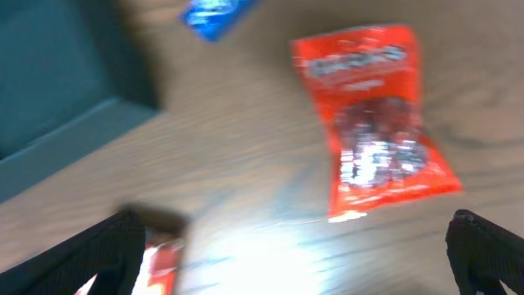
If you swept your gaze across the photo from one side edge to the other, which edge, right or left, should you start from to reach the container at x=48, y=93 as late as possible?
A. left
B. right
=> B
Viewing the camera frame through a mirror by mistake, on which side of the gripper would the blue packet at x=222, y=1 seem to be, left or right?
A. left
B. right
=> B
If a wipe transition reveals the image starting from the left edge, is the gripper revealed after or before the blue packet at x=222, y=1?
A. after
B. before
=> A
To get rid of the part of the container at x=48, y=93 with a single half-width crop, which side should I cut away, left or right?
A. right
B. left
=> B
